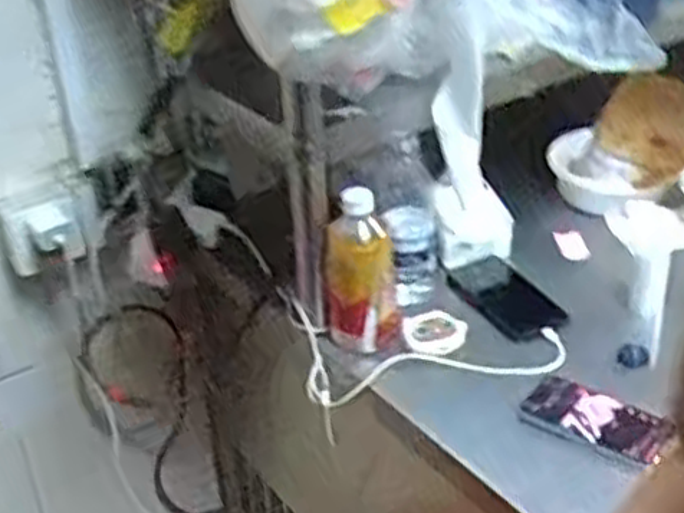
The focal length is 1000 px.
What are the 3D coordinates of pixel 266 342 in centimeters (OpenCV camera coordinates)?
(-9.8, 11.2, 130.2)

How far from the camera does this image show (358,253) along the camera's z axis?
1.044m

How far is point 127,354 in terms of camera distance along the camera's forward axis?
137.0 centimetres

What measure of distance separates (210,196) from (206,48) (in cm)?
19.4

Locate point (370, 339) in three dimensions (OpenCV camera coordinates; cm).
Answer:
(3.0, 8.9, 106.8)

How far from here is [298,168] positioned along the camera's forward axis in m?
1.030

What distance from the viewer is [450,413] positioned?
0.987 m

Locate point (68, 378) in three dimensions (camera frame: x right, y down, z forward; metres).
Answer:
(-0.376, 0.168, 1.383)

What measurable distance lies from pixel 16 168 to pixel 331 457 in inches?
22.38

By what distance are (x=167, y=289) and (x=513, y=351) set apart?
424 mm

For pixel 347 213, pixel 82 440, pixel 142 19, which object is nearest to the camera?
pixel 347 213

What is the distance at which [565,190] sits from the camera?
1.292 m

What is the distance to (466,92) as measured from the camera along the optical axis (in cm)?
110.7

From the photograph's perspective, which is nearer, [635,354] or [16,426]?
[635,354]

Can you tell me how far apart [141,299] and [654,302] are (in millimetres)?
667

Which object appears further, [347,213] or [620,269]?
[620,269]

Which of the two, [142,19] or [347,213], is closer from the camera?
[347,213]

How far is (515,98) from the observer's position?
1.178 meters

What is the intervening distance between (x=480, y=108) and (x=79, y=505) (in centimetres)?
85.4

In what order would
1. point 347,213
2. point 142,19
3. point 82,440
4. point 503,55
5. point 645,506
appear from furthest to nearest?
point 82,440, point 142,19, point 503,55, point 347,213, point 645,506

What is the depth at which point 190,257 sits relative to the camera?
3.882 ft

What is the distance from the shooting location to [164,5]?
115.0 cm

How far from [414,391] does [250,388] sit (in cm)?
37.5
